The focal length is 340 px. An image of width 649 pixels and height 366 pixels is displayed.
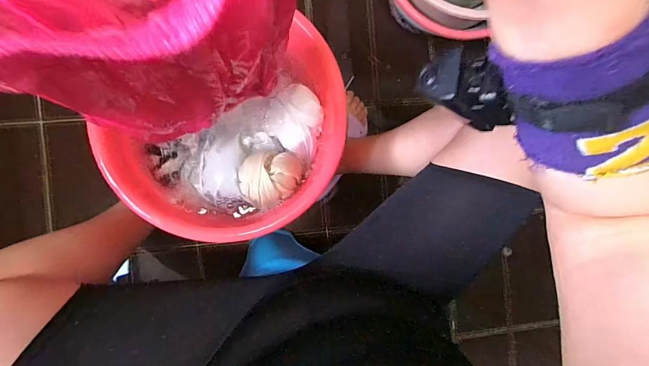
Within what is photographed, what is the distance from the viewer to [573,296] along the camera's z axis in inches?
9.06

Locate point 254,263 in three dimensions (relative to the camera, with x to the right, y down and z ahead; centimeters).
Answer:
(-13.5, 15.5, 66.1)

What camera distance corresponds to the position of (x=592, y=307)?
0.700 ft

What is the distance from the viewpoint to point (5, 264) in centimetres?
43.4

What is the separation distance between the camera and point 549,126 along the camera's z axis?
0.19 metres

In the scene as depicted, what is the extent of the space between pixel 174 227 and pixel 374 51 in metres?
0.59

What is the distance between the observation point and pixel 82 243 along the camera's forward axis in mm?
531

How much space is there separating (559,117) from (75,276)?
626 millimetres

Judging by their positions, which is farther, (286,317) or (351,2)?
(351,2)

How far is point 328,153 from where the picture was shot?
53.5 cm

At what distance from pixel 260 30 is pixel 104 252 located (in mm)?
487

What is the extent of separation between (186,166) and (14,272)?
25.1cm

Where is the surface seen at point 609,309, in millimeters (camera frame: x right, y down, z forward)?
(169, 75, 203)

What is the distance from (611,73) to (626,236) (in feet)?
0.39

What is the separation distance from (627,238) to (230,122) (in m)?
0.51

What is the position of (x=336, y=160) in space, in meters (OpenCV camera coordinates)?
(0.019, -0.034, 0.524)

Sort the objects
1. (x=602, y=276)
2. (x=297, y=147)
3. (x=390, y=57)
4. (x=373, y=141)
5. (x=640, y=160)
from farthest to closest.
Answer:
(x=390, y=57), (x=373, y=141), (x=297, y=147), (x=602, y=276), (x=640, y=160)

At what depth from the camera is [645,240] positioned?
206mm

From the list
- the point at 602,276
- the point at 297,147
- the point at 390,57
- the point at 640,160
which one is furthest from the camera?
the point at 390,57

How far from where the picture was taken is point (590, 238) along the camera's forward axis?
0.23m

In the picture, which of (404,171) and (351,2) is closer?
(404,171)

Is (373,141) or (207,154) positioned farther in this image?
(373,141)

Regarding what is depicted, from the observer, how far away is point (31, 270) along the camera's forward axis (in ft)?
1.52
